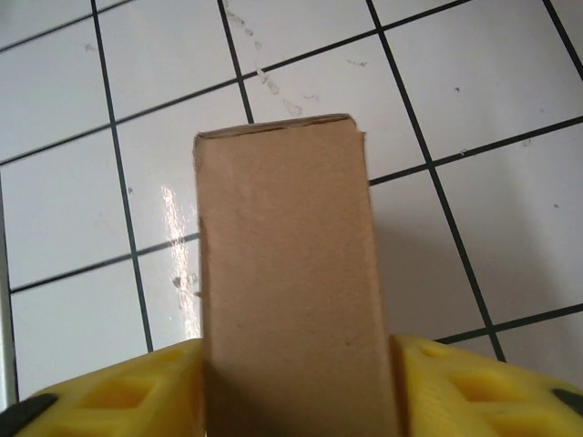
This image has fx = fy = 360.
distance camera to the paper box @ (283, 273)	8cm
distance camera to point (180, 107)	25cm
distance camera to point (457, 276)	20cm
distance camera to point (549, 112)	21cm
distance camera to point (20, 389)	24cm
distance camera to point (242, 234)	8cm
